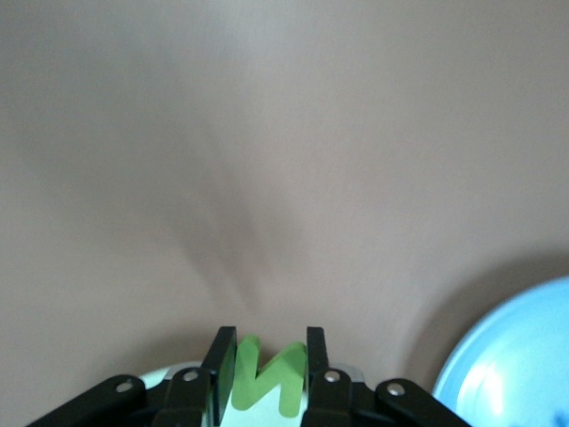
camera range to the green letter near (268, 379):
15.4 centimetres.
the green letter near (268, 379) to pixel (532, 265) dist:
18.2 centimetres.
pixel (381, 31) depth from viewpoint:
21.5 centimetres.
